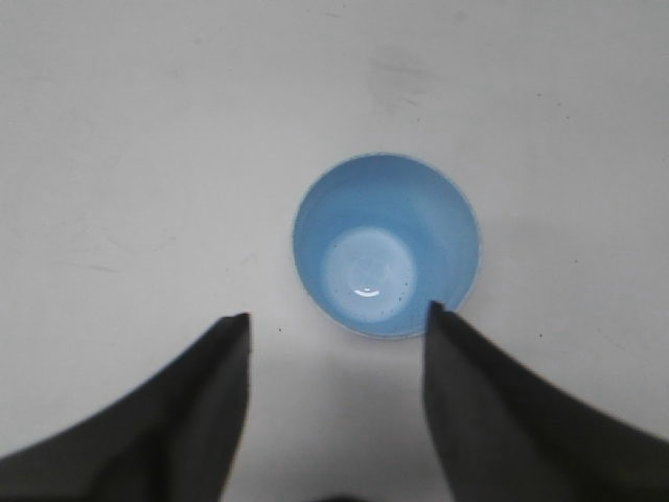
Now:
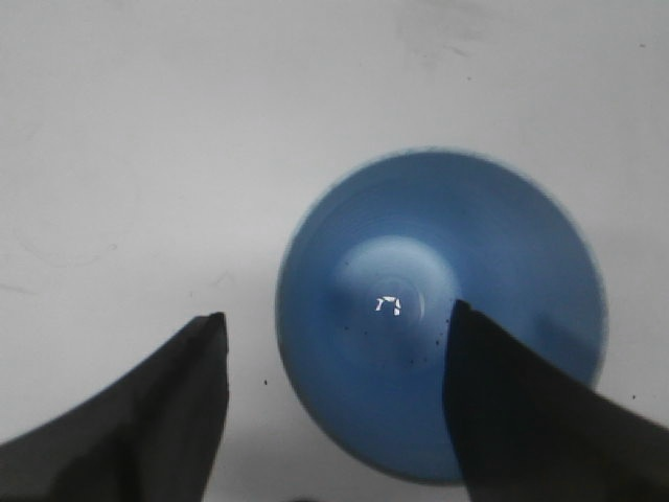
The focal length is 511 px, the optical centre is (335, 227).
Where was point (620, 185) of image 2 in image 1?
[525, 189]
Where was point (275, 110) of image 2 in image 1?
[283, 143]
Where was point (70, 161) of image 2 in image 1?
[142, 181]
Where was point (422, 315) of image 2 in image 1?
[389, 280]
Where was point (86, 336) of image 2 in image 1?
[153, 299]
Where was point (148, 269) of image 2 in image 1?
[197, 253]
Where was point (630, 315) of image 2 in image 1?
[536, 278]
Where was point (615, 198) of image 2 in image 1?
[522, 198]
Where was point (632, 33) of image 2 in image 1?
[530, 86]
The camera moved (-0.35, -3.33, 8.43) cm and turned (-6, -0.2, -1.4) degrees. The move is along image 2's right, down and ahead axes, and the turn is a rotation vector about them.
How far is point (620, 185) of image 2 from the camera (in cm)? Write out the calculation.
In image 1: (525, 189)
Lens distortion: small
With the camera's turn undone = (525, 189) rotated by (6, 0.2, 1.4) degrees = (531, 139)
Disparity in x = 531 − 620 = -89 px
Pixels from centre = 531 − 335 = 196 px
Depth = (focal length × move right − pixels from centre × move ahead) / disparity = (511 × (-0.35) − 196 × 8.43) / (-89) = (-178.85 − 1652.28) / (-89) = -1831.13 / (-89) = 20.6 cm
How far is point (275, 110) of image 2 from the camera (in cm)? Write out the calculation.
In image 1: (283, 143)
Lens distortion: small
With the camera's turn undone = (283, 143) rotated by (6, 0.2, 1.4) degrees = (286, 86)
Disparity in y = 86 − 110 = -24 px
Pixels from centre = 86 − 227 = -141 px
Depth = (focal length × move down − pixels from centre × move ahead) / disparity = (511 × (-3.33) − (-141) × 8.43) / (-24) = (-1701.63 − (-1188.63)) / (-24) = -513 / (-24) = 21.4 cm
